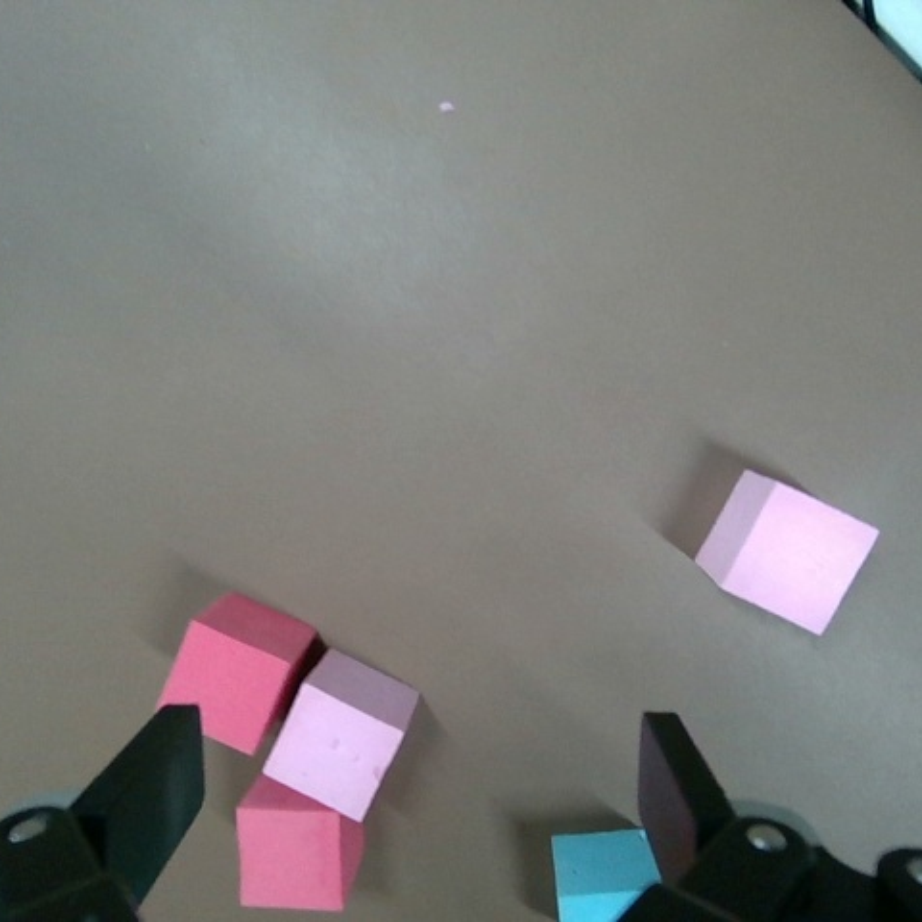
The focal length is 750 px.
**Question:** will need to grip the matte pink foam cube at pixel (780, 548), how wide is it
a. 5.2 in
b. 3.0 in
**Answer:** b. 3.0 in

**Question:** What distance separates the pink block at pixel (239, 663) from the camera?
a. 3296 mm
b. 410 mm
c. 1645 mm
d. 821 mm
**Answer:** b. 410 mm

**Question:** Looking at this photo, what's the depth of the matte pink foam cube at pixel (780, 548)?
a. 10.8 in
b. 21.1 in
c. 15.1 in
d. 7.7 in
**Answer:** c. 15.1 in

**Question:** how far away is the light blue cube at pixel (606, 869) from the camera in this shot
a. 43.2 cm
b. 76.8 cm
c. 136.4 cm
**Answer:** a. 43.2 cm

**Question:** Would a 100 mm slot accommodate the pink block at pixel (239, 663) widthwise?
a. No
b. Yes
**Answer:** b. Yes

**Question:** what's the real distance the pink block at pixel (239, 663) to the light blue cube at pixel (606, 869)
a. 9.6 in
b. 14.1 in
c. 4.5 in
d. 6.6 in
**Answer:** a. 9.6 in

